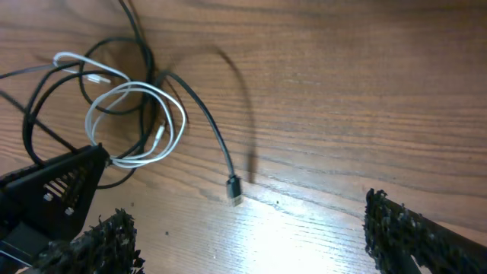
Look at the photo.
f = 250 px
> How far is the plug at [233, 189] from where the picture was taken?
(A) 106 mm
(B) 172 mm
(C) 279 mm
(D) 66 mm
C
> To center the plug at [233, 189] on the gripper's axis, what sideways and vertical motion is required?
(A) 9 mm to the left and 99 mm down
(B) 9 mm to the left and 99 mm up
A
